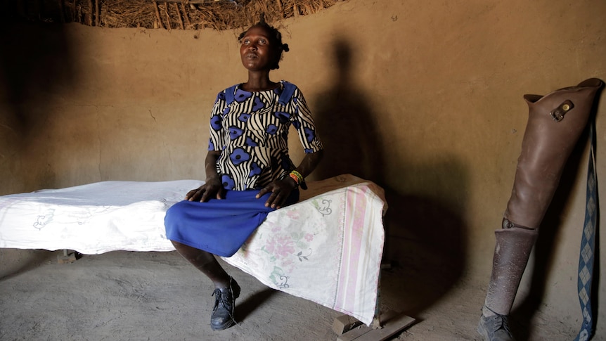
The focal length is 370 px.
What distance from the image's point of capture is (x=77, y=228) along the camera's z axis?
190 centimetres

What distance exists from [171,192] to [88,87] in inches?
57.1

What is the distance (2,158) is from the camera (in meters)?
2.63

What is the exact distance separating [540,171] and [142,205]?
1.80 metres

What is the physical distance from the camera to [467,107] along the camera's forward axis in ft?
6.85

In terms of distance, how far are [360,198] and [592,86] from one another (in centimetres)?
101

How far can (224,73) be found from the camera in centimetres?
303

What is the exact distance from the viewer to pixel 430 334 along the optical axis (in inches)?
67.6

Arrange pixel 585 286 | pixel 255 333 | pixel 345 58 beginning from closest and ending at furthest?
pixel 585 286 < pixel 255 333 < pixel 345 58

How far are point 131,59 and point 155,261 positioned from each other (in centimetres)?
162

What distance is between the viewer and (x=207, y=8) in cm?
299

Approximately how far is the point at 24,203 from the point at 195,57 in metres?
1.66

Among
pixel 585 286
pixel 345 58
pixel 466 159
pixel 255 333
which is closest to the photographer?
pixel 585 286

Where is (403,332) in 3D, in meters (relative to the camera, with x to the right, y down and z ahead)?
(0.48, 0.76, 1.75)

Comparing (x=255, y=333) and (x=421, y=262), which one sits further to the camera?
(x=421, y=262)

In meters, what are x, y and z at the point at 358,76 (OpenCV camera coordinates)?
(0.38, -0.64, 2.56)

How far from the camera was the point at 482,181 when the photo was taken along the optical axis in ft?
6.75

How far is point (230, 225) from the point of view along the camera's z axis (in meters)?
1.62

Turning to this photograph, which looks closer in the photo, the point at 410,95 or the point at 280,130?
the point at 280,130

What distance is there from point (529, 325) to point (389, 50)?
1.71 meters

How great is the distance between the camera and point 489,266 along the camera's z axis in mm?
2074

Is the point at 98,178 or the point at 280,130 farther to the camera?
the point at 98,178

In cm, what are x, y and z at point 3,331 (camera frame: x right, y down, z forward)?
(-145, 78, 180)
